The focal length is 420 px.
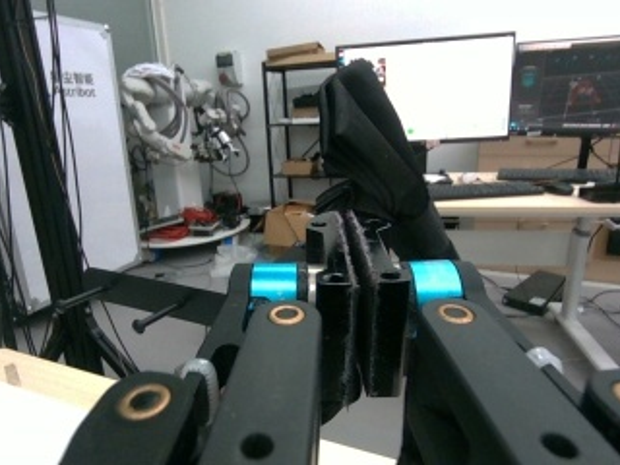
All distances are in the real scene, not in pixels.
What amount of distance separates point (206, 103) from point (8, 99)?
2.017 m

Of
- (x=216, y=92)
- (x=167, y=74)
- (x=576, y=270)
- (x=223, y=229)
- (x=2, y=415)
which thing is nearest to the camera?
(x=2, y=415)

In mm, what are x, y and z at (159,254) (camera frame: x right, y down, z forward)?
(-1014, 150, 2815)

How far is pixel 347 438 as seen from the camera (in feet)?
4.253

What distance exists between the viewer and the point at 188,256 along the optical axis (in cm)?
277.9

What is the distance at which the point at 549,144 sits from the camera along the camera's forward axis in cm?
207.7

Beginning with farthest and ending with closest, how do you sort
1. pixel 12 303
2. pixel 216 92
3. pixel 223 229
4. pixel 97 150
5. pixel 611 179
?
pixel 216 92, pixel 223 229, pixel 97 150, pixel 611 179, pixel 12 303

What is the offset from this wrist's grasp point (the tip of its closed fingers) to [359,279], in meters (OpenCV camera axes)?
(0.004, 0.004, -0.022)

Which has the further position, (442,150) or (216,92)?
(216,92)

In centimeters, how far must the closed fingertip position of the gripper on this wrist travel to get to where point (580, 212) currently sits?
131.3

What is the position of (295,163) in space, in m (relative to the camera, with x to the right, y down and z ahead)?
(-0.108, -0.501, 3.068)

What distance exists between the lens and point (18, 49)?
1067 millimetres

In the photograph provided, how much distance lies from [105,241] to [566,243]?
7.078ft

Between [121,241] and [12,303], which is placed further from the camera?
[121,241]

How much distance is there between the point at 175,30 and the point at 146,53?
0.975ft

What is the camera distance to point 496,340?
0.065m

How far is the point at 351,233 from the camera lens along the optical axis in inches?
4.34

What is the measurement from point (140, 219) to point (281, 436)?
296.0cm

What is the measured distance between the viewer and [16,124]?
1.118 metres

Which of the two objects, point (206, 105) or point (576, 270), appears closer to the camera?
point (576, 270)

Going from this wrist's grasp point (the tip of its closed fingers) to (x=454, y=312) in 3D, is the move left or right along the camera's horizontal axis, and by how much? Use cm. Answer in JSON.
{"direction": "right", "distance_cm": 1.8}

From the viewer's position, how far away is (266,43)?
303.3 cm

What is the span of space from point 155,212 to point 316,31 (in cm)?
167.7

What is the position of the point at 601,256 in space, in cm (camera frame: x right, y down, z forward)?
(150.2, 12.5, 219.2)

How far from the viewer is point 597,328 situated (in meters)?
1.780

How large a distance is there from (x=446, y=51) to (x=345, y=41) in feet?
5.027

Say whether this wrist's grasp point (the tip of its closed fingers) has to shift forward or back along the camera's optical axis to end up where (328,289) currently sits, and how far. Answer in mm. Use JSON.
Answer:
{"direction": "back", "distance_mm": 28}
